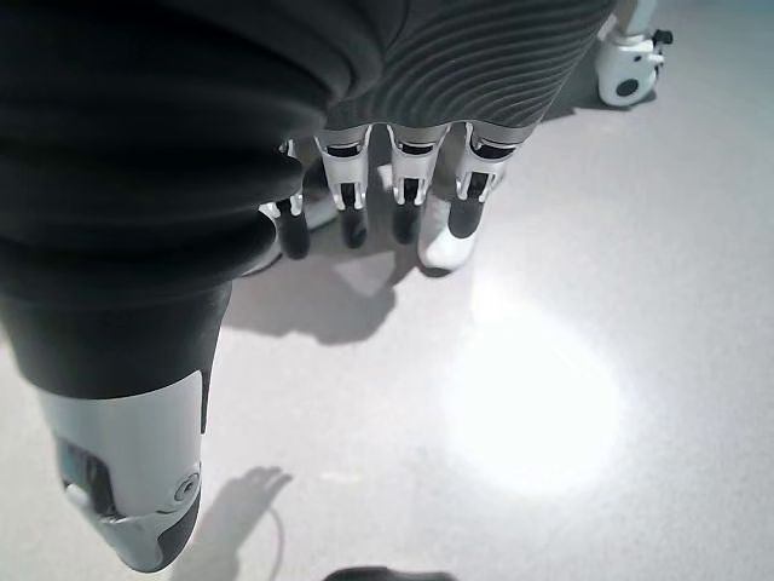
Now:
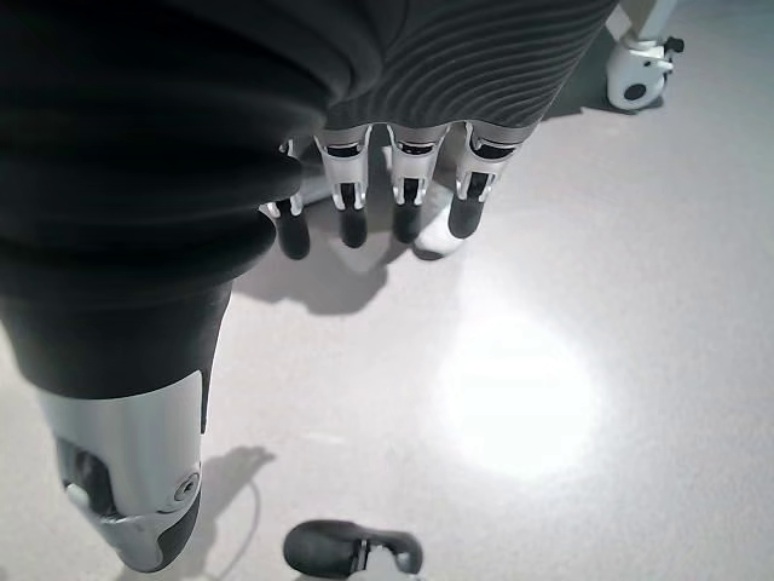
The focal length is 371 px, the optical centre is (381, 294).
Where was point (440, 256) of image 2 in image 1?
[448, 271]
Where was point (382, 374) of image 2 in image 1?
[401, 401]
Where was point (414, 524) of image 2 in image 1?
[451, 563]
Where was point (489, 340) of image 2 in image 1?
[508, 355]
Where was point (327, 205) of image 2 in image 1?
[330, 228]
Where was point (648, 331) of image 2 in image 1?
[673, 329]
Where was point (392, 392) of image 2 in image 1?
[413, 420]
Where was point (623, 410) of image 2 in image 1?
[658, 417]
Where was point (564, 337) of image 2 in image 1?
[586, 344]
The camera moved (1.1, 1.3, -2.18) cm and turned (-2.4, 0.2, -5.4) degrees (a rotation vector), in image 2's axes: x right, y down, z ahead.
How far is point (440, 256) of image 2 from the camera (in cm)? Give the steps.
In image 1: (448, 271)
Lens distortion: small
Corrected for the turn = (448, 271) rotated by (2.4, -0.2, 5.4) degrees = (449, 262)
Disparity in x = 449 - 440 = 9 px, too small to triangulate
Estimated depth ≈ 63.3 cm
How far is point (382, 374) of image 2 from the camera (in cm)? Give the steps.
In image 1: (401, 401)
Lens distortion: small
Corrected for the turn = (401, 401) rotated by (2.4, -0.2, 5.4) degrees = (390, 386)
Disparity in y = 386 - 374 = 12 px
Pixels from centre = 386 - 294 = 92 px
Depth = (focal length * move down - pixels from centre * move ahead) / disparity = (371 * 1.3 - 92 * (-2.18)) / 12 = (482.3 - (-200.56)) / 12 = 682.86 / 12 = 56.9 cm
